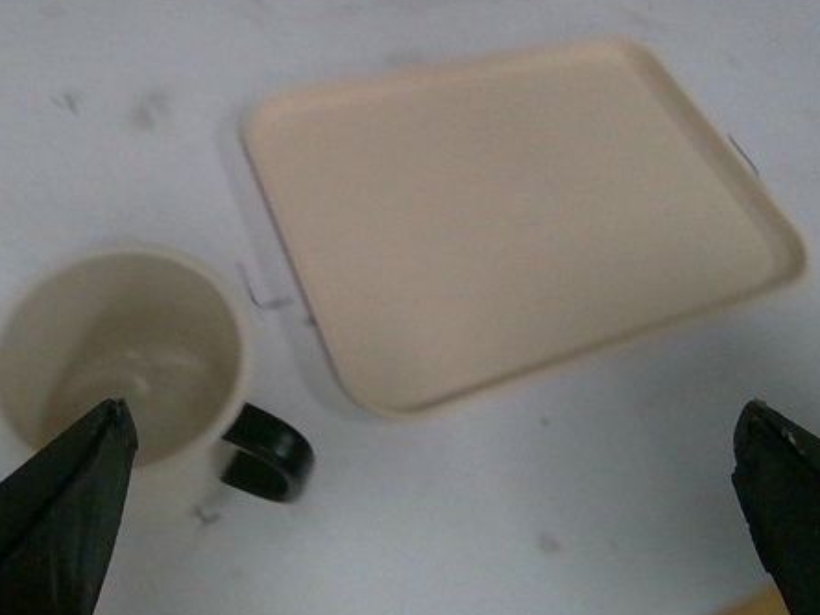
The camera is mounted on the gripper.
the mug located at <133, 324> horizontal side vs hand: Left
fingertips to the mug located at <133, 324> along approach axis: 18.7 centimeters
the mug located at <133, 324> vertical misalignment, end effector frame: Down by 12.1 centimeters
